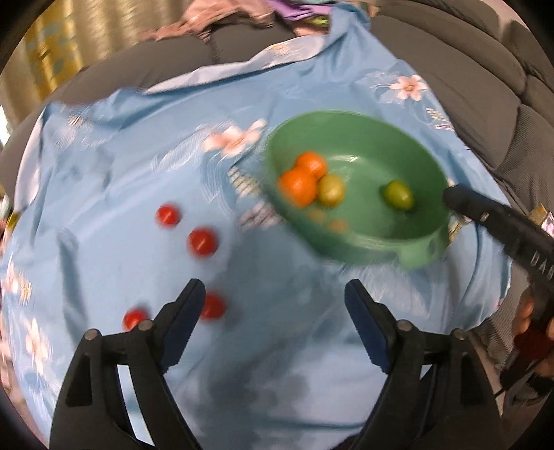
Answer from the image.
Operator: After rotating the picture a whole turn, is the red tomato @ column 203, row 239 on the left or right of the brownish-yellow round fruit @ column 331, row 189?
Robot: left
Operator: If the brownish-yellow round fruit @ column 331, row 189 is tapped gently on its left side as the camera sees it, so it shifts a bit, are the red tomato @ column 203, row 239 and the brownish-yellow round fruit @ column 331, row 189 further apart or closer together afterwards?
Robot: further apart
